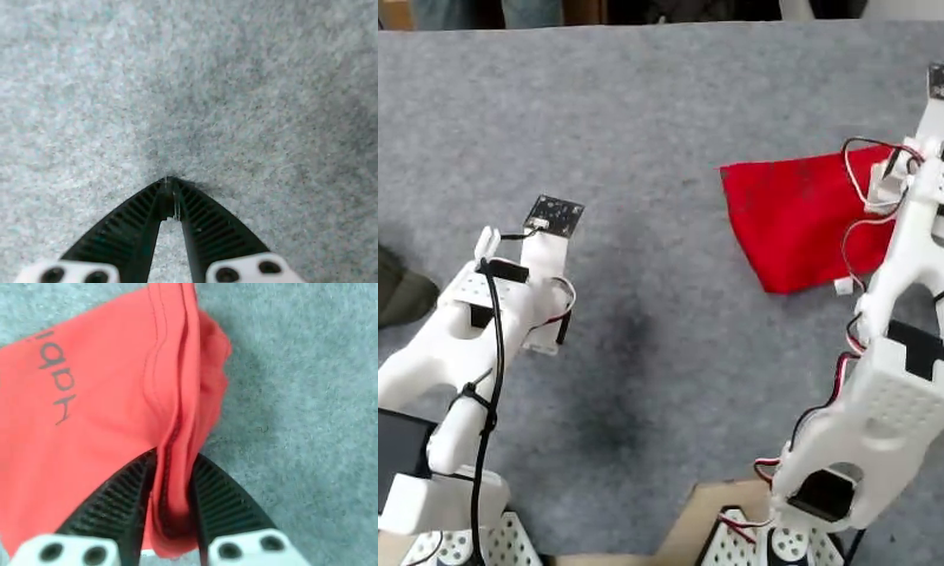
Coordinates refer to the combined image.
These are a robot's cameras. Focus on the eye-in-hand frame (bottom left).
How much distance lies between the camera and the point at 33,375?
0.159 meters

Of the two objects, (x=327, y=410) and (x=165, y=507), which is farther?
(x=327, y=410)

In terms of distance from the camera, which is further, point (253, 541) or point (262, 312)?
point (262, 312)

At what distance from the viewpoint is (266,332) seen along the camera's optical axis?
0.563 feet

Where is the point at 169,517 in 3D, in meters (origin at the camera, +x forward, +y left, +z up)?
(0.120, 0.007, -0.043)

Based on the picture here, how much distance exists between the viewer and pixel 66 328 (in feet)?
0.521

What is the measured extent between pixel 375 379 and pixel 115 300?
17.3 centimetres

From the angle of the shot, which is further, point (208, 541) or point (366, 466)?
point (366, 466)

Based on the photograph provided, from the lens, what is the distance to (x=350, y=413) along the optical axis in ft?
0.590

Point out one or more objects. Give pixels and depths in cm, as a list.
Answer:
- red shirt [101,419]: 16.0 cm

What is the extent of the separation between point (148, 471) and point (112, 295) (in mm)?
117

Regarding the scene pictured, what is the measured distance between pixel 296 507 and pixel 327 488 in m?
0.025

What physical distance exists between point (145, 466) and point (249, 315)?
118mm

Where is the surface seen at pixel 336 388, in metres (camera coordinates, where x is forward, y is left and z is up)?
(0.177, -0.099, 0.022)

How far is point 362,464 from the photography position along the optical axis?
0.606 ft

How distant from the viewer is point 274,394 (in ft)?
0.582

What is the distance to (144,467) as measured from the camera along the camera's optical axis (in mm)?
114

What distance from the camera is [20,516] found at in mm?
160
